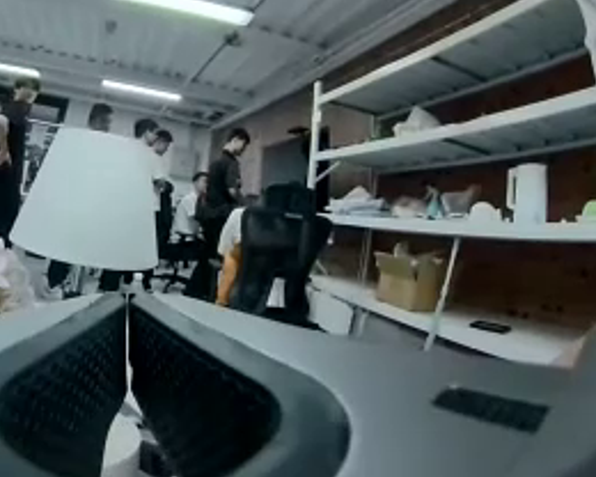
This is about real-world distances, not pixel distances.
Distance (point (x=441, y=49), point (x=239, y=8)): 159 centimeters
point (x=56, y=37) depth: 332 centimeters
3D dist point (x=111, y=79) to point (x=65, y=184): 508 centimeters
